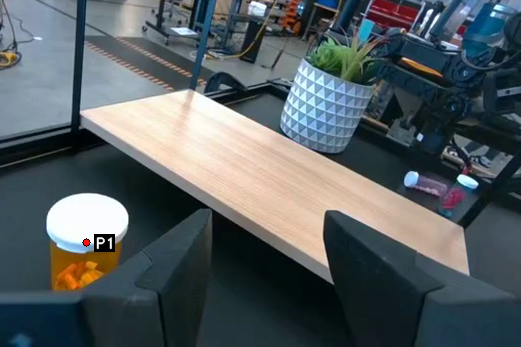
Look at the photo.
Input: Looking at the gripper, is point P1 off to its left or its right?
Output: left
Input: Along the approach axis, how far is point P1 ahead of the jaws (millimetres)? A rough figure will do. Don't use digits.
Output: fifty-eight millimetres
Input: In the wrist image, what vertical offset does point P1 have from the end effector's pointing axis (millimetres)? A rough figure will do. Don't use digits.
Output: forty-four millimetres down
